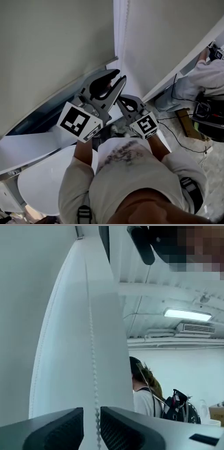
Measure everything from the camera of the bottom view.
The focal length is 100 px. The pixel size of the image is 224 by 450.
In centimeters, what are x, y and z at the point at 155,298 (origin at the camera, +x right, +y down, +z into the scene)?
(80.4, -72.8, 187.3)

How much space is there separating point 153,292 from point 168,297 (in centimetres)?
30.1

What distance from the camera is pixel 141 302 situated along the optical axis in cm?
195.2

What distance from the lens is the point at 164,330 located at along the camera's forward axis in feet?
8.75

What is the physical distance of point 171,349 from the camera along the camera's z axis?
2.90 metres

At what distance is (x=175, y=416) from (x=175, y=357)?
2.85 meters

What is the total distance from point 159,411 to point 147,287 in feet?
5.46

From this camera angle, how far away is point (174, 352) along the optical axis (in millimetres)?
2876

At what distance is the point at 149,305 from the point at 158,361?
4.958ft

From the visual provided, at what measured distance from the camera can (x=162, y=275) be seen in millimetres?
1478

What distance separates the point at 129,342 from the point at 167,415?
2169 millimetres

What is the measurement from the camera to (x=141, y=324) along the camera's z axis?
99.19 inches

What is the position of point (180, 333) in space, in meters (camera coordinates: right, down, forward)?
(1.766, -0.152, 2.561)

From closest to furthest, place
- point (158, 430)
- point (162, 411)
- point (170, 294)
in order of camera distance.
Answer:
point (158, 430)
point (162, 411)
point (170, 294)

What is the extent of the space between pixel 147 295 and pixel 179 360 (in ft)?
7.05

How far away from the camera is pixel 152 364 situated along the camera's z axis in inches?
105.33

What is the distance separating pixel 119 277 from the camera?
147.6cm

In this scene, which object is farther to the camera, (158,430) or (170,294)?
(170,294)

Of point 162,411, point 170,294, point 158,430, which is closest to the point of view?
point 158,430

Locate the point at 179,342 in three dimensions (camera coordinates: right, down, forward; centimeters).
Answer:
(177.3, 7.4, 261.3)

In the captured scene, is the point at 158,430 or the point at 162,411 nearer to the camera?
the point at 158,430

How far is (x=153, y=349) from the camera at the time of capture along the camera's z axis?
2919 mm
